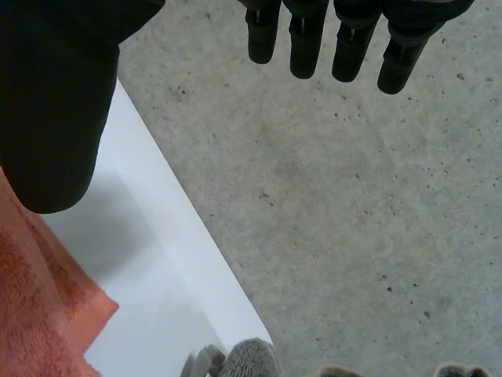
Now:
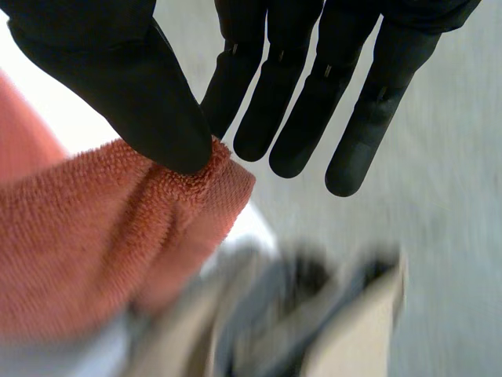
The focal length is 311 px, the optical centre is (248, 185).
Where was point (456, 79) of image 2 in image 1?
[473, 134]
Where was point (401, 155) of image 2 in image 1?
[411, 212]
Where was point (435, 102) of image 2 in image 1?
[450, 156]
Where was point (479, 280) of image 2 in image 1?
[486, 357]
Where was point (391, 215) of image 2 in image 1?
[394, 279]
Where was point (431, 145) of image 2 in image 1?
[443, 203]
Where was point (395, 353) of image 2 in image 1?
out of view
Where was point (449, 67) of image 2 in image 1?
[466, 120]
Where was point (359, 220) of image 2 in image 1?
[358, 283]
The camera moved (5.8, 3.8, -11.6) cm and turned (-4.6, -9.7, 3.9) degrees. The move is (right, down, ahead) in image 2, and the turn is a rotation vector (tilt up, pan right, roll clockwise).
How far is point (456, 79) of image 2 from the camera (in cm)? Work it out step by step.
In image 1: (473, 134)
Lens distortion: small
Without the rotation = (473, 134) rotated by (4.6, 9.7, -3.9) degrees = (566, 78)
Shift in x = 566 - 456 = 110 px
Pixels from centre = 566 - 248 = 318 px
Depth = (focal length * move right - pixels from centre * move ahead) / shift = (311 * 5.8 - 318 * (-11.6)) / 110 = (1803.8 - (-3688.8)) / 110 = 5492.6 / 110 = 49.9 cm
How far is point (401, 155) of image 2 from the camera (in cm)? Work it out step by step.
In image 1: (411, 212)
Lens distortion: small
Without the rotation = (411, 212) rotated by (4.6, 9.7, -3.9) degrees = (486, 174)
Shift in x = 486 - 401 = 85 px
Pixels from centre = 486 - 248 = 238 px
Depth = (focal length * move right - pixels from centre * move ahead) / shift = (311 * 5.8 - 238 * (-11.6)) / 85 = (1803.8 - (-2760.8)) / 85 = 4564.6 / 85 = 53.7 cm
